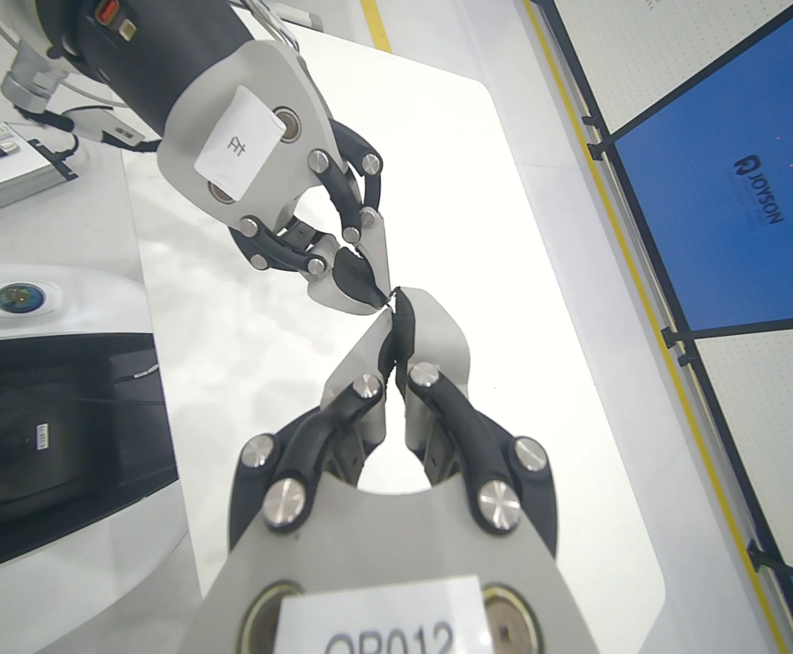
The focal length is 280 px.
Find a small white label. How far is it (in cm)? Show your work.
Pixel: (234, 145)
Edge pixels: (212, 183), (265, 104)
Size in pixels = sqrt((265 - 212)^2 + (183 - 104)^2) = 95 px
Actual size ≈ 4.1 cm
Depth = focal length * actual size / size in pixels = 280 * 4.1 / 95 = 12.1 cm
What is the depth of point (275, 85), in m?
0.10
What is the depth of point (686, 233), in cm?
153.2
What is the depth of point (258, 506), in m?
0.06
